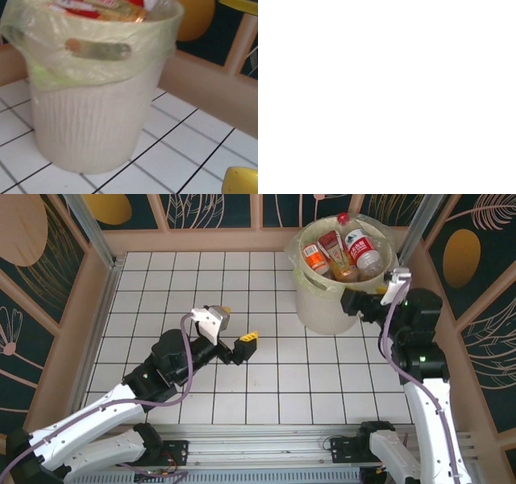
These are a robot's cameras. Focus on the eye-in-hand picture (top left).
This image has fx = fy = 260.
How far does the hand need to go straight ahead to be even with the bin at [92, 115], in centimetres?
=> 26.0
